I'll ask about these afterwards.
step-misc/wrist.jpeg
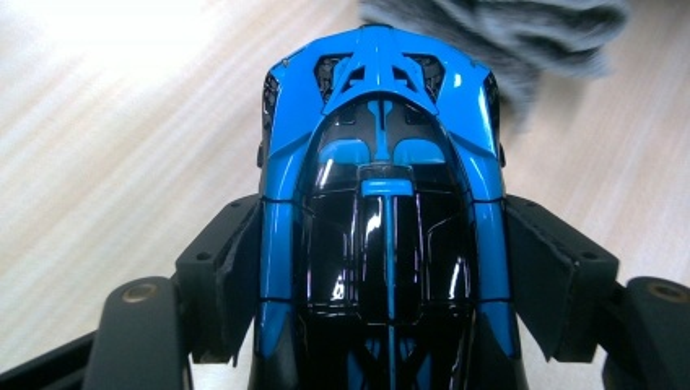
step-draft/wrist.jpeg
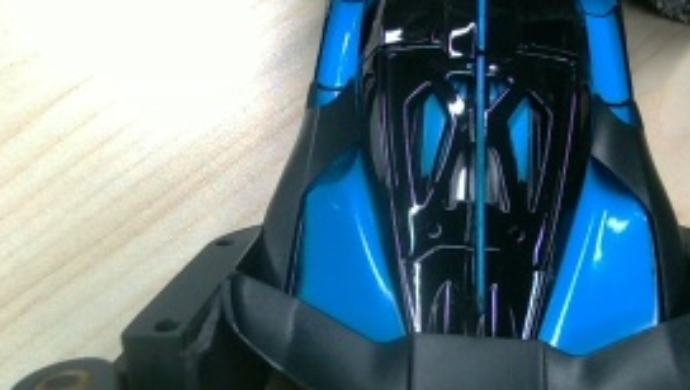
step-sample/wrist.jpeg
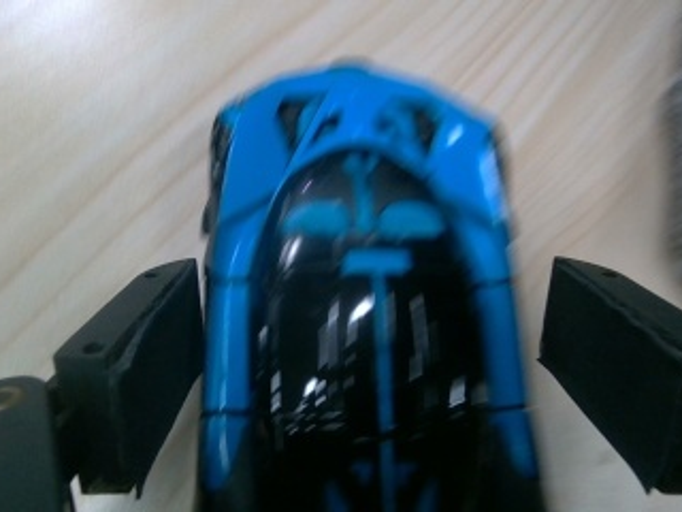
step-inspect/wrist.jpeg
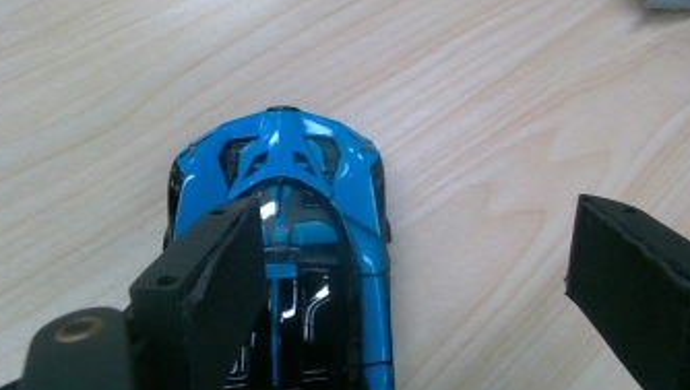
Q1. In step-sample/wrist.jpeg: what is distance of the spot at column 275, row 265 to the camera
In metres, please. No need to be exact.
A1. 0.08

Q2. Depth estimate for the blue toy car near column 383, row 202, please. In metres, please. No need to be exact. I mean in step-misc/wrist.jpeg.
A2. 0.08

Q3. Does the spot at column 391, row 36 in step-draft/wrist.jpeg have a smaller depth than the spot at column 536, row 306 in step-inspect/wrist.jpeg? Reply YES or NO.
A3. YES.

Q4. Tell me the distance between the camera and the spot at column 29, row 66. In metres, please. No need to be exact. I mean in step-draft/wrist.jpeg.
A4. 0.15

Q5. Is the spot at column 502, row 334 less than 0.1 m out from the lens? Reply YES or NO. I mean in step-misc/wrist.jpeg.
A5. YES.

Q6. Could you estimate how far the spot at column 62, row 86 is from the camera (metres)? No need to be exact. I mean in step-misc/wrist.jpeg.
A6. 0.16

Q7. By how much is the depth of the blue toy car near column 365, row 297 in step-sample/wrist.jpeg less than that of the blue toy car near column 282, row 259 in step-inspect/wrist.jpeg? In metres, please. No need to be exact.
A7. 0.05

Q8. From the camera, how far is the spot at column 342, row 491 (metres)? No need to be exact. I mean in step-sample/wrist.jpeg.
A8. 0.07

